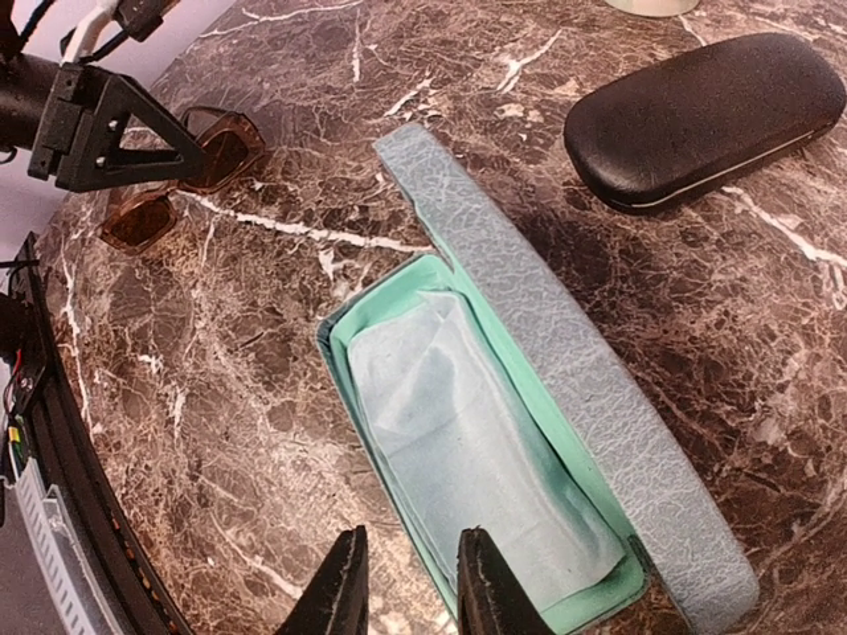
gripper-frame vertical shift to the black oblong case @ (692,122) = 3.8 in up.
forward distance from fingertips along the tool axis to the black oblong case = 4.4 in.
